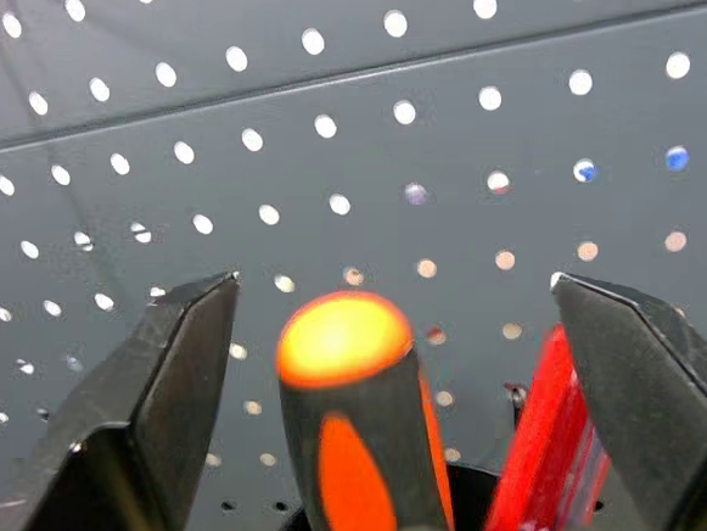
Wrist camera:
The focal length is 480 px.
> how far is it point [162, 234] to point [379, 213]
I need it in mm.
86 millimetres
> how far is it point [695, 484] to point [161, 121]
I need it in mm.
182 millimetres
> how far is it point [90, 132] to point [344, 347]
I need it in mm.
140 millimetres
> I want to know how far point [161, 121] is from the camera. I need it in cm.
17.6 centimetres
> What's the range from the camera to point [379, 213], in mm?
170 millimetres
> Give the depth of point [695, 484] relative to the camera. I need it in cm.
6.4 centimetres
